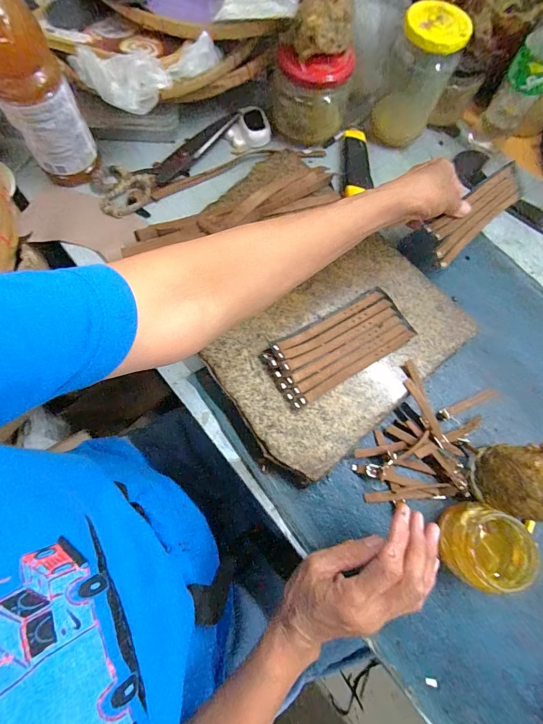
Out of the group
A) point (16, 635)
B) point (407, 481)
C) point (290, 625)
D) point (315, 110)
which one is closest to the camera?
point (16, 635)

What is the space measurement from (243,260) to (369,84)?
1.288 feet

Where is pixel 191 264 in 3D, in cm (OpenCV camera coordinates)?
(-5.6, -6.9, 23.8)

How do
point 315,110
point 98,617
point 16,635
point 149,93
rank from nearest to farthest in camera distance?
point 16,635
point 98,617
point 149,93
point 315,110

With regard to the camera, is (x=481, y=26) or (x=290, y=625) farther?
(x=481, y=26)

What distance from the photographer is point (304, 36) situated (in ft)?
1.200

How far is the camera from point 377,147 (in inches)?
18.66

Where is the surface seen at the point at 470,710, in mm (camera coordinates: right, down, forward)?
(168, 294, 286)

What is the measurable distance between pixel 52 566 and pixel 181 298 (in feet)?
0.579

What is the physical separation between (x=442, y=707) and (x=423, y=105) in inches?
25.39

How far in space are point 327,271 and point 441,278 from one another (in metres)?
0.148

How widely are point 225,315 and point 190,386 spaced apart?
13.5 cm

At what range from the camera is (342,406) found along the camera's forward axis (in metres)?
0.338

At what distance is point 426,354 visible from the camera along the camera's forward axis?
359 millimetres

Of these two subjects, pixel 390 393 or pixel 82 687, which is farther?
pixel 390 393

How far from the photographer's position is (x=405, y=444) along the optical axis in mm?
346

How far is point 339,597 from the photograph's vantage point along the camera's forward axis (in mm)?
257

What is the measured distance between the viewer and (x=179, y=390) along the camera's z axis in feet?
1.193

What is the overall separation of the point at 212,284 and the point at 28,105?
0.291 m

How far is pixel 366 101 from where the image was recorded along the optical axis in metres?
0.467

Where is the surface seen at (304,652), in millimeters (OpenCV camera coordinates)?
(28, 246, 287)

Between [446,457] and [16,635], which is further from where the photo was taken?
[446,457]

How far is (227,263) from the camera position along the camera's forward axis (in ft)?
0.814
